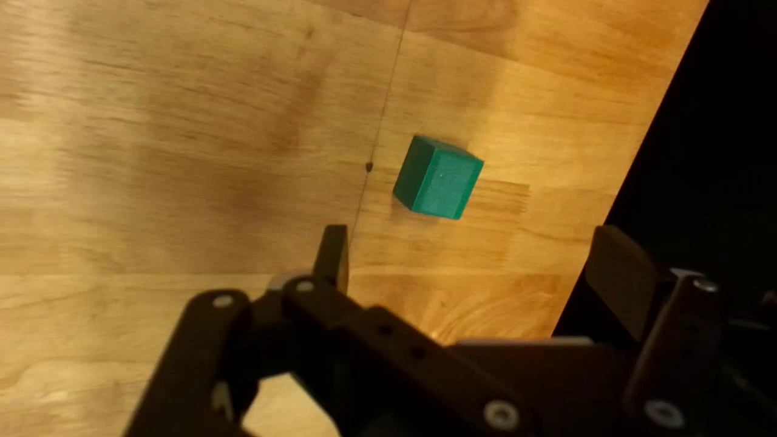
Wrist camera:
Measured from the camera, the farther of the green block and the tabletop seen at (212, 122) is the green block.
The true width of the green block is 5 cm.
